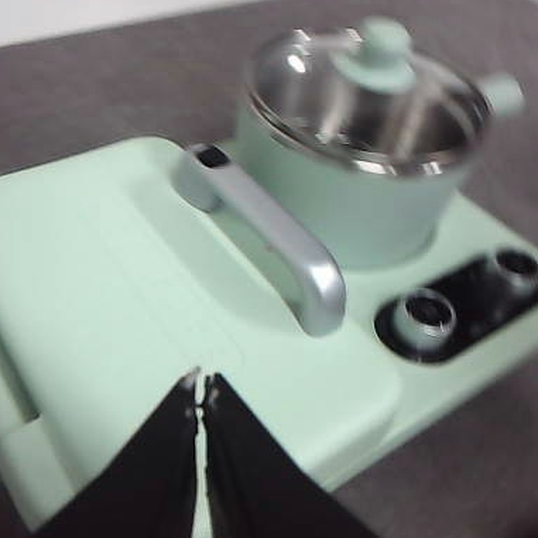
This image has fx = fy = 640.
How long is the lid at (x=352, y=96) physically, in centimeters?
15.6
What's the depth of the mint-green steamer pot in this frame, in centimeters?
36.2
